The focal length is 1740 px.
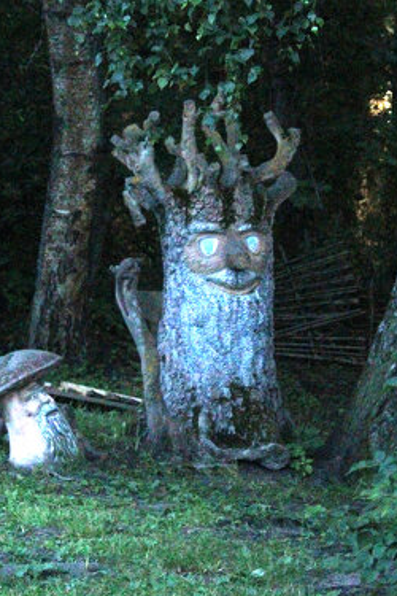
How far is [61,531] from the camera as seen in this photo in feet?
30.3

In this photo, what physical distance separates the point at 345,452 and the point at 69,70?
680 cm

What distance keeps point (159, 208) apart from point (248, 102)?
7.86 metres

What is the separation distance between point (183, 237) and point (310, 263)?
913 cm

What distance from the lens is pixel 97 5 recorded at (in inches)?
492

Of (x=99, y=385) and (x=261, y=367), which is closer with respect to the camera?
(x=261, y=367)

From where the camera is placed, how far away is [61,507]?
32.3ft

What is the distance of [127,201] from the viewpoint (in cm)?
1234

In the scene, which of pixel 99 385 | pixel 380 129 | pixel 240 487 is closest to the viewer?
pixel 240 487

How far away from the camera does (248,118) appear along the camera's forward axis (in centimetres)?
1987

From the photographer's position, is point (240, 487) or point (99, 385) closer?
point (240, 487)

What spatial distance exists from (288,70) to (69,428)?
30.1ft

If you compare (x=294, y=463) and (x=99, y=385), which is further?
(x=99, y=385)

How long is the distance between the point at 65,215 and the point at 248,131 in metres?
3.30

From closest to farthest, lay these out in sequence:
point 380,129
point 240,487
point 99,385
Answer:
point 240,487
point 99,385
point 380,129

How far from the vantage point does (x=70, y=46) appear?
54.9 ft

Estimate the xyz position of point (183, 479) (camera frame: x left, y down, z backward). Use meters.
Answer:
(0.10, 1.16, -11.18)

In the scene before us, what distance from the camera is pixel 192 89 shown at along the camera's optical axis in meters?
17.9

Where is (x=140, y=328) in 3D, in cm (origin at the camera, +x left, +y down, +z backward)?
(41, 21, -1225)

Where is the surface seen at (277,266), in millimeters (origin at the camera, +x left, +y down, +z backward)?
(-940, -380, -20860)

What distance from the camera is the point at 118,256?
885 inches

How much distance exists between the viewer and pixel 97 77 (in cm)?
1713

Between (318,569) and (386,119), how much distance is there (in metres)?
13.3
